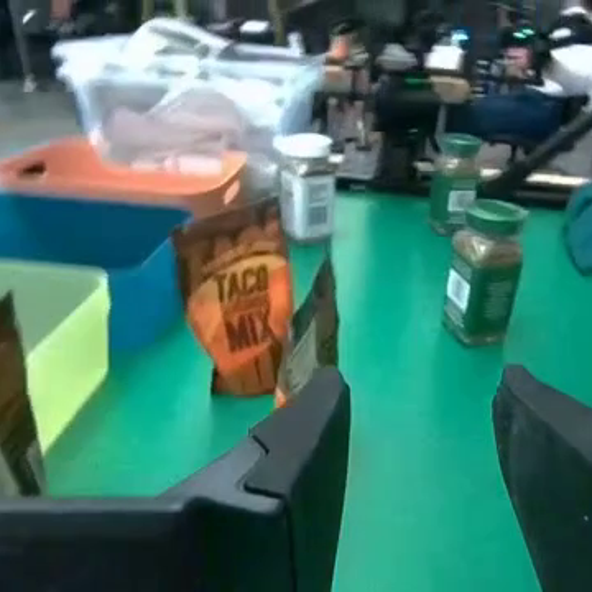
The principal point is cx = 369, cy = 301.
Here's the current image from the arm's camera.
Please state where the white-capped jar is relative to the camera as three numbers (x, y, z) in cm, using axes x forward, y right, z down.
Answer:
(52.7, -6.5, -15.1)
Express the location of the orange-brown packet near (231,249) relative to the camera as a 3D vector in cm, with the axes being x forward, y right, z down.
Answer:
(30.6, -8.0, -3.0)
